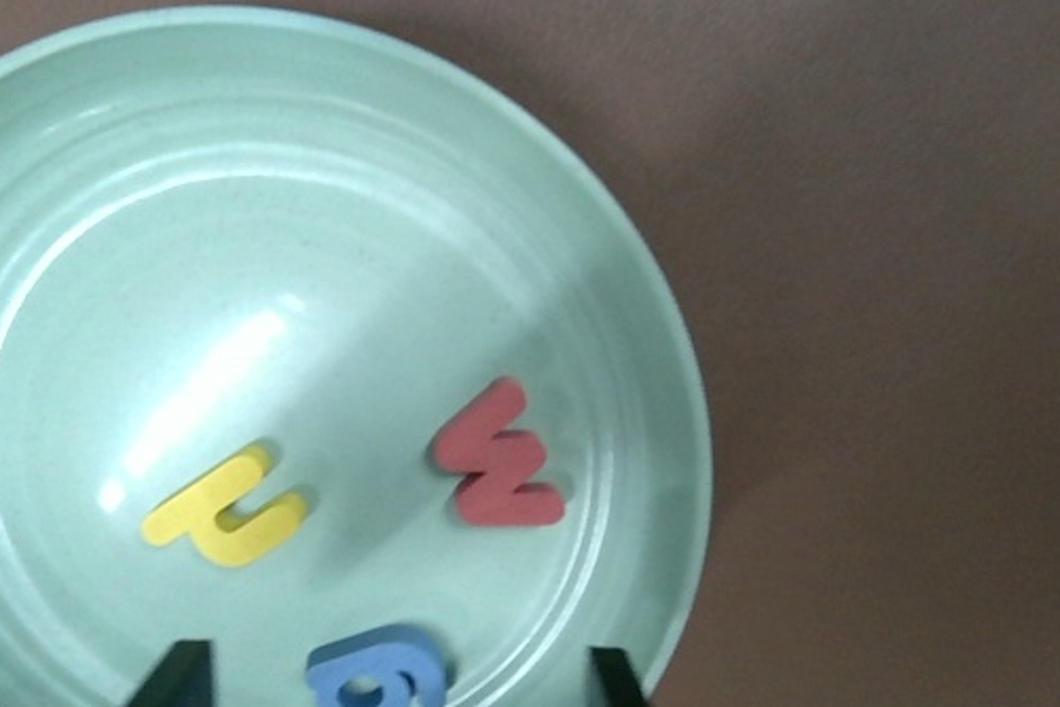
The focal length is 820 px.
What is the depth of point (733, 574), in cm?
20.8
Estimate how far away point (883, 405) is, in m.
0.198
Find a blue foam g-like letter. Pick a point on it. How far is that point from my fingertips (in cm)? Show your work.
Where the fingertips would meet: pixel (401, 702), depth: about 16.4 cm
Blue foam g-like letter: pixel (381, 678), depth: about 20.4 cm
Forward = object depth - fingertip depth = 20.4 - 16.4 = 4.0 cm
Right of the fingertips: about -0.7 cm
Down from the fingertips: about 0.9 cm
Distance = sqrt(forward^2 + right^2 + down^2) = sqrt(4.0^2 + (-0.7)^2 + 0.9^2) = 4.2 cm
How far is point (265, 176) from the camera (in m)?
0.182
